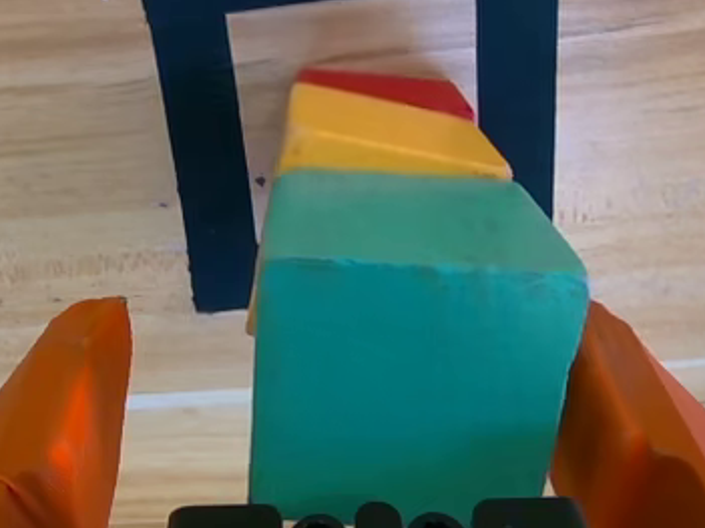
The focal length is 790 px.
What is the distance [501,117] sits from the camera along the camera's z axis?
0.690 ft

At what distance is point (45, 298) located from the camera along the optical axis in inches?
8.96

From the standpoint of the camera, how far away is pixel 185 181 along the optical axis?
0.21 metres

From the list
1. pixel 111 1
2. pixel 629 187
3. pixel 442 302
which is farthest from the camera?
pixel 629 187

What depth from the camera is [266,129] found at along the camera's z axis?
0.21 m

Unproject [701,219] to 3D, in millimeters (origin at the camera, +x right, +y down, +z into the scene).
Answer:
(94, -12, 222)

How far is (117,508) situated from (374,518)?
0.656 feet

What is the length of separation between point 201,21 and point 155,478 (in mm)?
145

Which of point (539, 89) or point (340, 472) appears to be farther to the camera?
point (539, 89)

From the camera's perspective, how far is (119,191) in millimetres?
216

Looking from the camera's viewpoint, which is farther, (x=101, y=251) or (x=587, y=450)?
(x=101, y=251)

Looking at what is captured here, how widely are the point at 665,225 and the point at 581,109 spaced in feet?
0.14

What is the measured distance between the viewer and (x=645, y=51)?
0.671 ft

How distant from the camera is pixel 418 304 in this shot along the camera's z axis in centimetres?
10.5

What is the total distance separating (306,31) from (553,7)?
0.06 meters

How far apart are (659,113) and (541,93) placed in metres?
0.03

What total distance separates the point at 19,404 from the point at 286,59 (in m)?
0.12

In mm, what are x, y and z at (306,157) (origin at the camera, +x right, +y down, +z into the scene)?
(-9, -20, 146)

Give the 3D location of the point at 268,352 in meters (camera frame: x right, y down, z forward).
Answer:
(-0.012, 0.012, 0.106)

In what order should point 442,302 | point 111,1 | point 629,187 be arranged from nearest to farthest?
point 442,302 < point 111,1 < point 629,187

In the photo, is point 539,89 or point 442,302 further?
point 539,89

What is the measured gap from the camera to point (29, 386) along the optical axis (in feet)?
0.36

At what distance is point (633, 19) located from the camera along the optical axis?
0.662 feet
